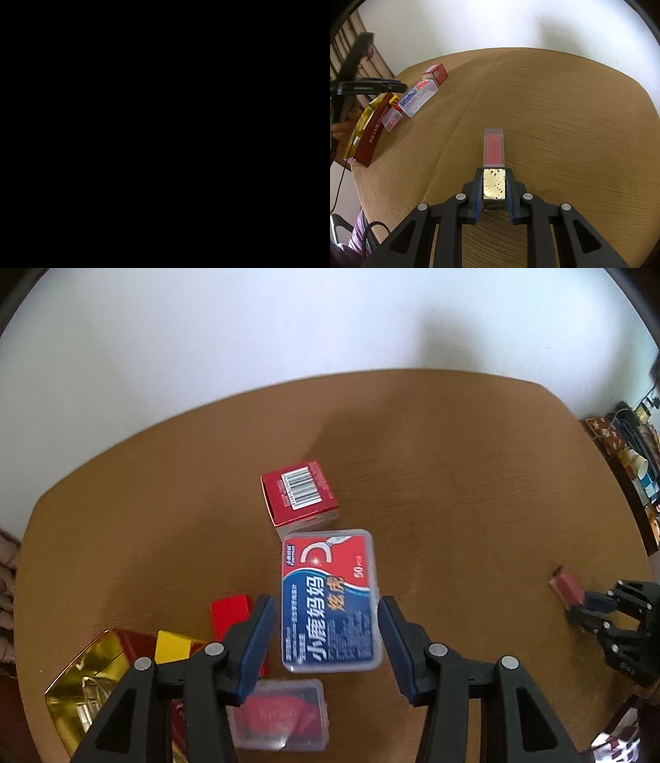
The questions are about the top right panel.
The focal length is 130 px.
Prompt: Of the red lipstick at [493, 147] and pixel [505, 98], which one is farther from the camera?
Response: The farther one is pixel [505, 98].

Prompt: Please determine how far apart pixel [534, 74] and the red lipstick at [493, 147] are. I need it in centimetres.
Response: About 15.8 cm, straight-line.

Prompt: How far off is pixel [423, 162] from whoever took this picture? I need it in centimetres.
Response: 15.0 cm, roughly.

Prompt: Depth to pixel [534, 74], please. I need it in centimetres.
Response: Roughly 19.3 cm from the viewpoint.

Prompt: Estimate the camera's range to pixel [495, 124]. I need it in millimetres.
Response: Around 153 mm.

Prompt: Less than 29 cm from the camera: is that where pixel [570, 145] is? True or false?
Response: true

